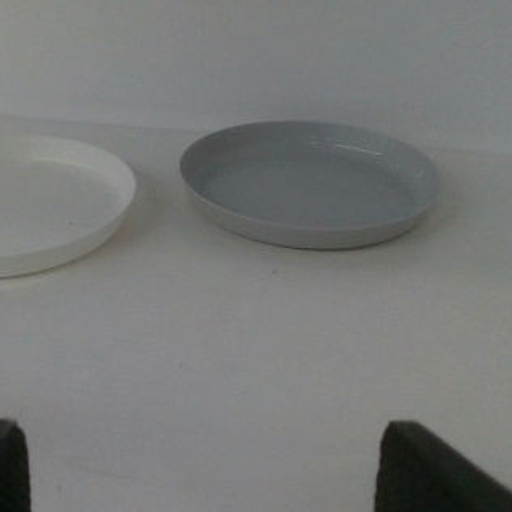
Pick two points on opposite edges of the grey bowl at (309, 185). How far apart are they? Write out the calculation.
Real size ~ 17.5 cm
Opposite edges: (187, 185), (438, 185)
Size in the image = 438 - 187 = 251 px
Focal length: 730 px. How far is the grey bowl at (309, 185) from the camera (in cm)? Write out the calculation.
Distance from the camera = focal length * real size / size in the image = 730 * 17.5 / 251 = 50.9 cm
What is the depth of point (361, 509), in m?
0.296
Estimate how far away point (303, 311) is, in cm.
41.0
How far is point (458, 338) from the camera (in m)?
0.390
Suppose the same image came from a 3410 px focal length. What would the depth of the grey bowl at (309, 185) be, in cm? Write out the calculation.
Distance from the camera = focal length * real size / size in the image = 3410 * 17.5 / 251 = 237.7 cm
